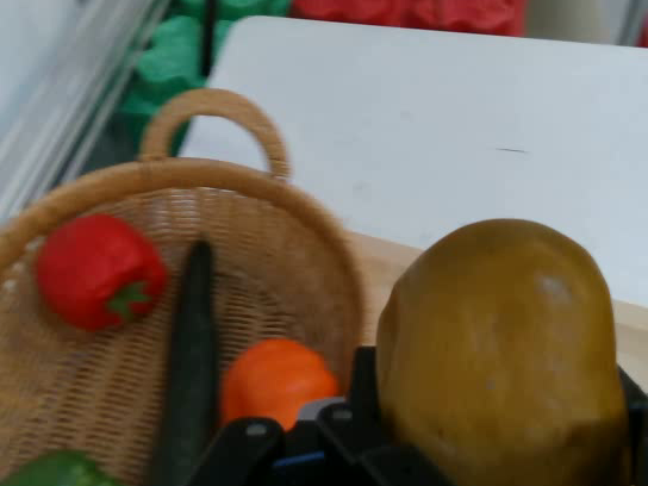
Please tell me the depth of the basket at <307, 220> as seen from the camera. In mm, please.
494 mm

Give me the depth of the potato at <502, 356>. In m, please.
0.135 m

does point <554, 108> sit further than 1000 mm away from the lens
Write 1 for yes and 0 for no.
0

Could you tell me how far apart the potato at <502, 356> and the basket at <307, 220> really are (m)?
0.363 m

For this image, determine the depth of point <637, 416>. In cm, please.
14.0 cm

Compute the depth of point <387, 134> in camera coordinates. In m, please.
0.655 m

